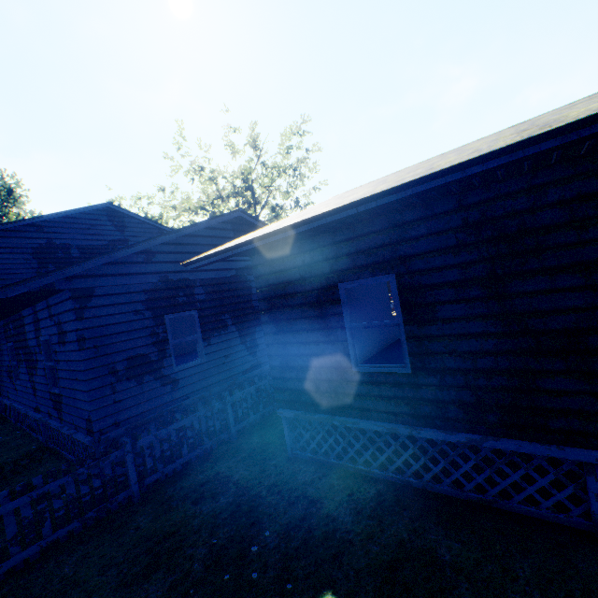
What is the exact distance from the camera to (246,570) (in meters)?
3.99

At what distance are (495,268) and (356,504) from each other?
13.7ft

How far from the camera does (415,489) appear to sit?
4.95 meters

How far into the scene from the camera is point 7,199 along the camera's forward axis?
54719 millimetres

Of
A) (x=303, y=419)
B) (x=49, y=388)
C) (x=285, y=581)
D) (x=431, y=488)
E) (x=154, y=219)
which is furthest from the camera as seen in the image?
(x=154, y=219)

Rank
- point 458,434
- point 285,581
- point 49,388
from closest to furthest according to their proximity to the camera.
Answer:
point 285,581, point 458,434, point 49,388

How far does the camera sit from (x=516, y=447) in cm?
392

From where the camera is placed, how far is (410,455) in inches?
232

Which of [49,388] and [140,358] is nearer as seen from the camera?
[140,358]

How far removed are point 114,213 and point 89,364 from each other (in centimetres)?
1341

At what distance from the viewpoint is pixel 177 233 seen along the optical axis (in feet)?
27.5

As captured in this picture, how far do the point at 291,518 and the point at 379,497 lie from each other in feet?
4.80

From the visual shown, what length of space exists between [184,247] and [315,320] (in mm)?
5430

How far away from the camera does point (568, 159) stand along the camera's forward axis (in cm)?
338

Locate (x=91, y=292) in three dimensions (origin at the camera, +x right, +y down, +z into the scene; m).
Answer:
(-4.88, -0.14, 7.02)

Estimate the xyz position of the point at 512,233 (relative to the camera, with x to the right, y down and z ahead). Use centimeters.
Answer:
(269, -83, 376)

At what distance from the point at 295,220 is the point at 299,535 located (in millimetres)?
4674

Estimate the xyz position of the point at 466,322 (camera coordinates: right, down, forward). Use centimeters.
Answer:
(235, 33, 419)

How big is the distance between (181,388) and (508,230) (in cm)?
830

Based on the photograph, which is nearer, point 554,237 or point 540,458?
point 554,237

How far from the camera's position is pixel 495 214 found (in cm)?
385

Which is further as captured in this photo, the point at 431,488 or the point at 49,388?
the point at 49,388

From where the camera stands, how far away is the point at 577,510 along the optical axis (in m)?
3.76
